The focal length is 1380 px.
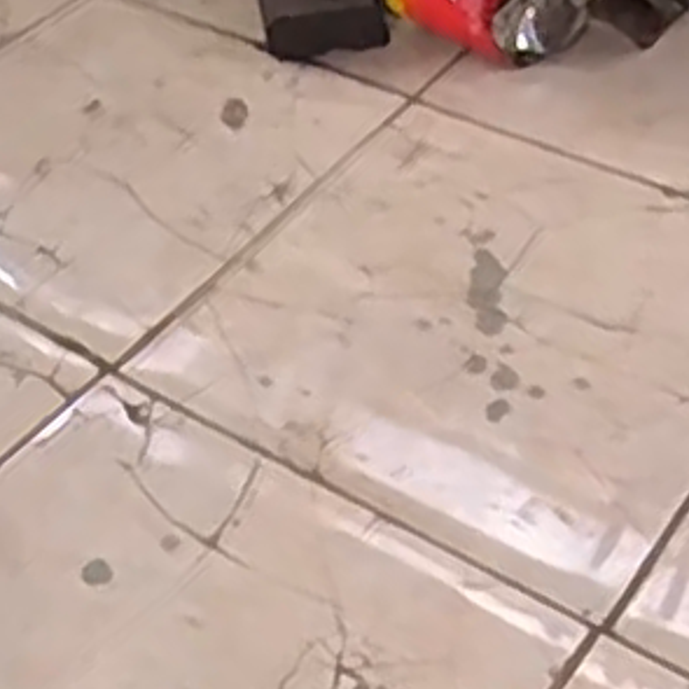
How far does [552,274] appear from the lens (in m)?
1.082

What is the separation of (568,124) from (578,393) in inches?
12.71

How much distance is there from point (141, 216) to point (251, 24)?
0.939 ft

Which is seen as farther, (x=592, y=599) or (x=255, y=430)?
(x=255, y=430)

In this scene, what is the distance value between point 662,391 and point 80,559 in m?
0.419

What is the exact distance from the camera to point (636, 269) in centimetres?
108.1

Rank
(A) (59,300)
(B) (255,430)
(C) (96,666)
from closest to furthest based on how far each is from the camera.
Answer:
(C) (96,666)
(B) (255,430)
(A) (59,300)

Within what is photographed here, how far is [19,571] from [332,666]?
218mm

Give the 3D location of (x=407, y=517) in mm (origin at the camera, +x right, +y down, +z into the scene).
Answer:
(41, 114, 923)

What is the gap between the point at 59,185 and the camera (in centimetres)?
118.8

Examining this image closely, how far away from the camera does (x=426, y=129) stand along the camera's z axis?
1218mm

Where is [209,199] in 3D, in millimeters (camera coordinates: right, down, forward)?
(-116, -124, 1173)

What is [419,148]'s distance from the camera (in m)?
1.202

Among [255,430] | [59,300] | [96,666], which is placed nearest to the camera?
[96,666]

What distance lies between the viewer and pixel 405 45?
1298 millimetres

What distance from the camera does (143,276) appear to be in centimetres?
110.6

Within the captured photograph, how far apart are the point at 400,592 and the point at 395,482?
0.092 metres

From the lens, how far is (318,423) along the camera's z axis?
0.984 m

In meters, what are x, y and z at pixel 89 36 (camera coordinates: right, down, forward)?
(-0.254, -0.307, 1.347)

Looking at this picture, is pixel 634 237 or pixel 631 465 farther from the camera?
pixel 634 237

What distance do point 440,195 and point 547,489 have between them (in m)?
0.324

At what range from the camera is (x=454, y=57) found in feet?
4.206

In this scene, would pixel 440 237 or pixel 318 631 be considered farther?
pixel 440 237
